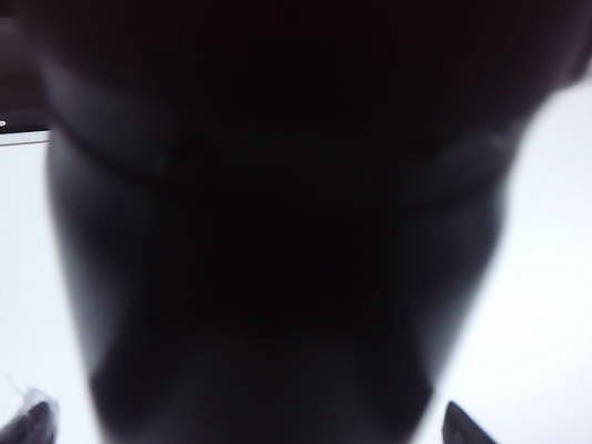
- closer: the spot at pixel (x=533, y=437) or the spot at pixel (x=552, y=343): The spot at pixel (x=533, y=437).
- measured depth of the spot at pixel (x=459, y=370): 252 mm.
- proximity winner the spot at pixel (x=536, y=116) vs the spot at pixel (x=591, y=290): The spot at pixel (x=591, y=290).
